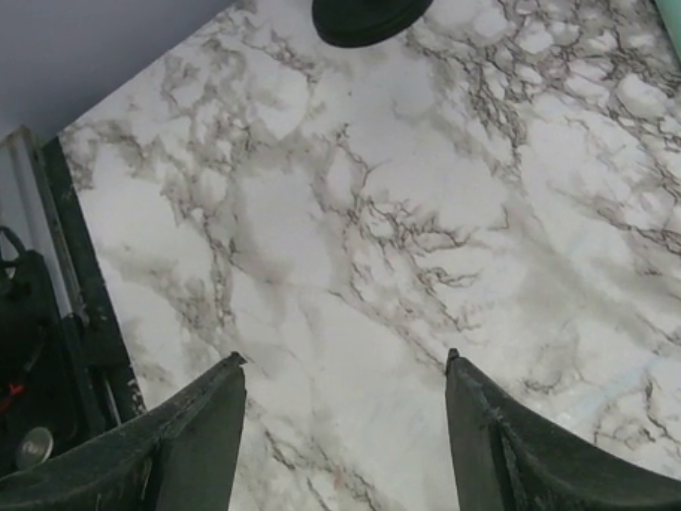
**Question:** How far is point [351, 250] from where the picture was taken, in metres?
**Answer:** Roughly 0.379 metres

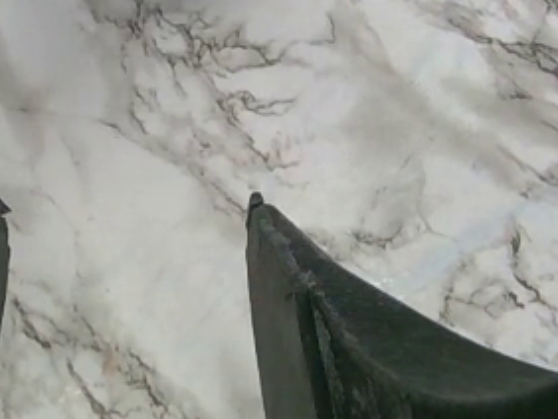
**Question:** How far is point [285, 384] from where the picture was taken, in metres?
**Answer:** Roughly 0.104 metres

